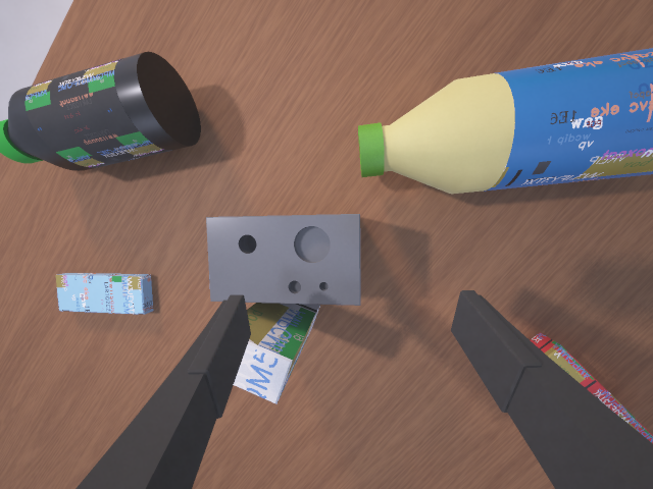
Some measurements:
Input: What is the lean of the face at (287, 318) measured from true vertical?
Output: 0 degrees
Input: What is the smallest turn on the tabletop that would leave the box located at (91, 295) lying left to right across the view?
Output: 1 degree
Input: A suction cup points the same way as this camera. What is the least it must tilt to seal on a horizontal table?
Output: 9 degrees
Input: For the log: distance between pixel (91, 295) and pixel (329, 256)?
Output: 22.1 centimeters
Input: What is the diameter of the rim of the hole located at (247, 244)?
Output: 1.0 centimeters
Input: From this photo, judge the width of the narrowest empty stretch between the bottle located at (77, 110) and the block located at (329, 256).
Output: 6.4 centimeters
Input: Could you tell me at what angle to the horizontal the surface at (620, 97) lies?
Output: 2 degrees
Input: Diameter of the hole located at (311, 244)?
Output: 1.9 centimeters
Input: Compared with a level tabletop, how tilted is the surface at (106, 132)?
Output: 45 degrees
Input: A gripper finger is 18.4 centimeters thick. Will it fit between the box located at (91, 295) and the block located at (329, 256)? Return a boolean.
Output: false
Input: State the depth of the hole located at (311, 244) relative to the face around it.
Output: 0.4 centimeters
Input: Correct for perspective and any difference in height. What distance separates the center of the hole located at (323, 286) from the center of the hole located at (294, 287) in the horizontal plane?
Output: 1.5 centimeters
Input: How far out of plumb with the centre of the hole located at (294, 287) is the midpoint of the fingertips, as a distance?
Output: 3.0 centimeters
